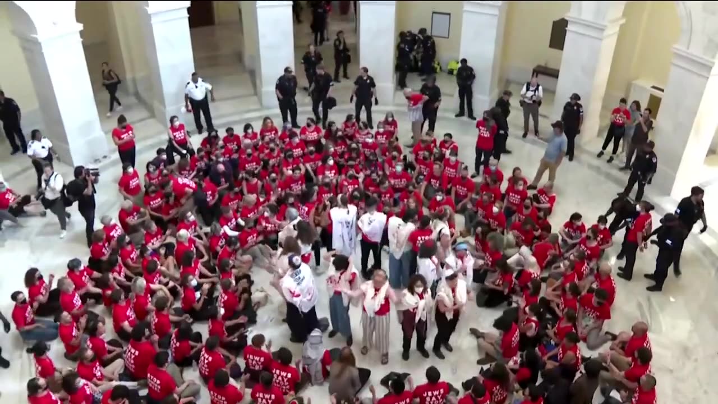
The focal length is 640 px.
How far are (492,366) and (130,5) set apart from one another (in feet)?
39.8

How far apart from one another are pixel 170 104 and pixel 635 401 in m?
11.5

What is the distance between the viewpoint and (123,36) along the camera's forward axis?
16.0 metres

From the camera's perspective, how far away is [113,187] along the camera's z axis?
42.8 ft

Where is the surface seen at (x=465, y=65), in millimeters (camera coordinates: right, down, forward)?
(2470, -3144, 14695)

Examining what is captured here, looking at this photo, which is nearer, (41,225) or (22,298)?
(22,298)

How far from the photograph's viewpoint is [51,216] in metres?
12.1

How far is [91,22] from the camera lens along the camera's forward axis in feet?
53.4

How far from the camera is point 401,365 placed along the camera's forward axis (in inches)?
349

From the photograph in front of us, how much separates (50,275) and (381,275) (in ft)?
16.4

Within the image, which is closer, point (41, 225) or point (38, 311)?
point (38, 311)

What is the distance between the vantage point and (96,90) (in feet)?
55.6

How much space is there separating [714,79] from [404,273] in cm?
646

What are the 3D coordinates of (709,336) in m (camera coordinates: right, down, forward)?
(5.22, 2.00, 9.45)

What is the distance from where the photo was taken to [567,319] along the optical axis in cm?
795

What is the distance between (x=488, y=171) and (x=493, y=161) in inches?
10.0

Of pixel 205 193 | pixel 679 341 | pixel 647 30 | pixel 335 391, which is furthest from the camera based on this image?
pixel 647 30

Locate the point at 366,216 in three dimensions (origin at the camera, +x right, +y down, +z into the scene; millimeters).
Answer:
(104, 221, 9453)

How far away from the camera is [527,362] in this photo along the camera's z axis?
25.0ft

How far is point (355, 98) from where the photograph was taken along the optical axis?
15945 millimetres

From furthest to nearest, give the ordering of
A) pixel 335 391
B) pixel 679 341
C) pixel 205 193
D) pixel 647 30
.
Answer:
1. pixel 647 30
2. pixel 205 193
3. pixel 679 341
4. pixel 335 391

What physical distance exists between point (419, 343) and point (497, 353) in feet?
3.55

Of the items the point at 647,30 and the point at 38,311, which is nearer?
the point at 38,311
